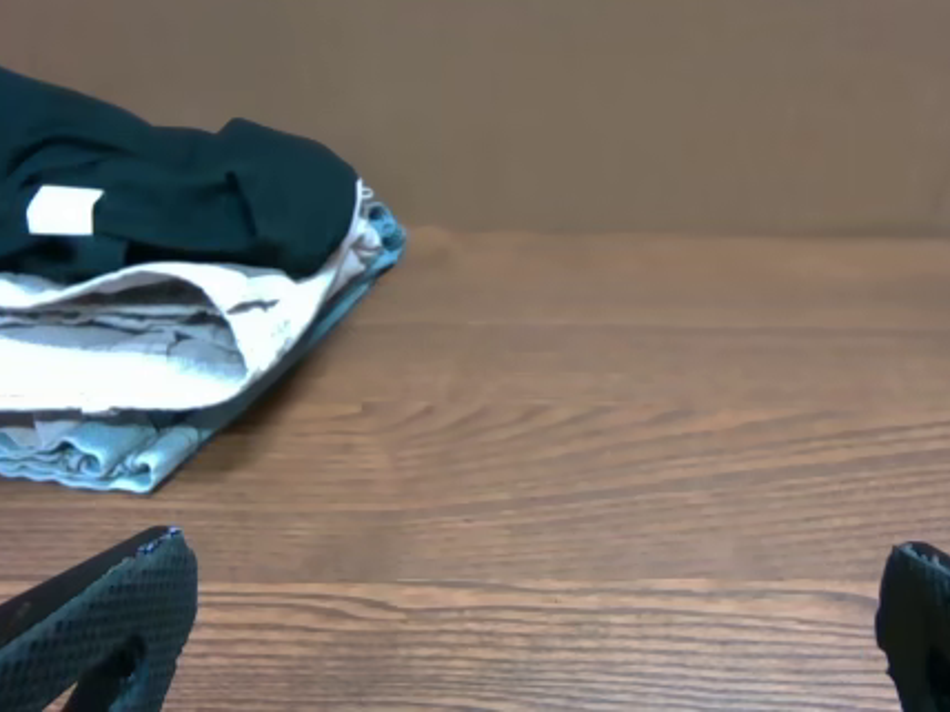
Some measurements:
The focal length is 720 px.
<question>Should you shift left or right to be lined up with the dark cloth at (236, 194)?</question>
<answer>left</answer>
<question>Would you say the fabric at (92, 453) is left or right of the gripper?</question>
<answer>left</answer>
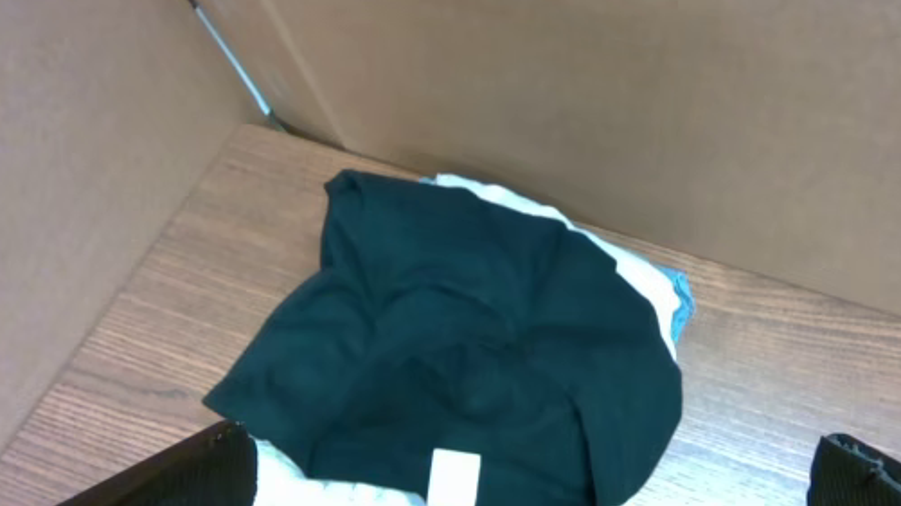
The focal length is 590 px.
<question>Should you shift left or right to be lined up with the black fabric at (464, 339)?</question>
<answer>left</answer>
